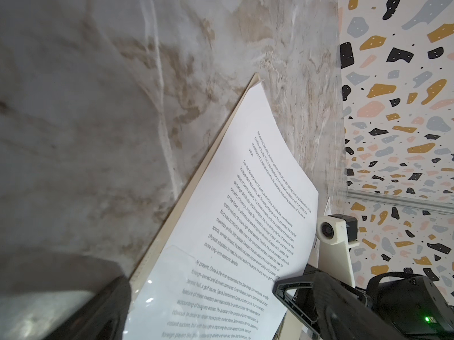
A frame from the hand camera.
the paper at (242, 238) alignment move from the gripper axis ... 2.2 centimetres right; 4.0 centimetres down
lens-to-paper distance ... 17.9 centimetres
